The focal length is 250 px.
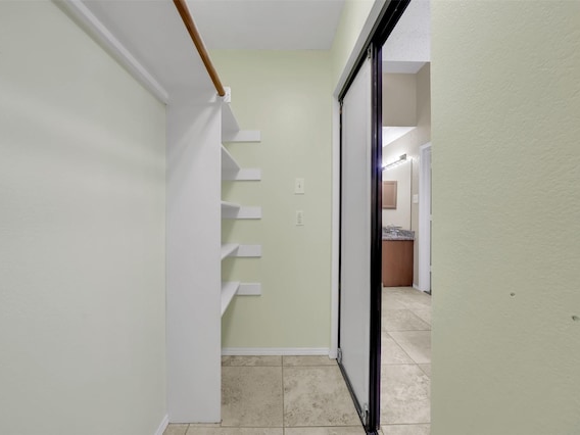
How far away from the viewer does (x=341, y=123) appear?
2052 millimetres

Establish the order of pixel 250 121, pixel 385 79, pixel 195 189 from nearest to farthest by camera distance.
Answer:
pixel 195 189 → pixel 250 121 → pixel 385 79

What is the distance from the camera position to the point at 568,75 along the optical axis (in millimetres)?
371

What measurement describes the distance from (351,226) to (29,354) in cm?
159

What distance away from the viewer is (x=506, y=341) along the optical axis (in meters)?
0.47

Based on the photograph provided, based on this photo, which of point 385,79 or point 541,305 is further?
point 385,79

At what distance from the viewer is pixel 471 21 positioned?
55 cm

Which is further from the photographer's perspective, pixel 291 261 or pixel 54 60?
pixel 291 261

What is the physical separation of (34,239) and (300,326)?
73.5 inches

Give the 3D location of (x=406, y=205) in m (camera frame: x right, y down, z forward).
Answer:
(1.56, -0.16, 3.42)

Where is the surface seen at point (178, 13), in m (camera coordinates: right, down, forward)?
(-0.39, -0.70, 0.84)

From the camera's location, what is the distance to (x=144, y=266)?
1.14 metres

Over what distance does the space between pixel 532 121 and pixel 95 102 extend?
3.85ft

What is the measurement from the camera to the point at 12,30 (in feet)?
1.89

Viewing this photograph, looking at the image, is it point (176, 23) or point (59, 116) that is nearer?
point (59, 116)

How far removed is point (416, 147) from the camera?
3.04m

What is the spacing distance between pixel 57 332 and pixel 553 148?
3.90ft

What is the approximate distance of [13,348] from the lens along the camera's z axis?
1.88 ft

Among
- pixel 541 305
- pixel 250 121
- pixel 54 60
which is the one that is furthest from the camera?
pixel 250 121

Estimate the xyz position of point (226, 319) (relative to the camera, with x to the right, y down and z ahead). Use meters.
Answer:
(-0.55, 0.86, 2.08)

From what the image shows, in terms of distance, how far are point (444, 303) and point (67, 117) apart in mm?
1183

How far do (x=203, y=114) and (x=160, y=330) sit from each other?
1194mm

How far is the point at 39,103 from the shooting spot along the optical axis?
0.63 metres
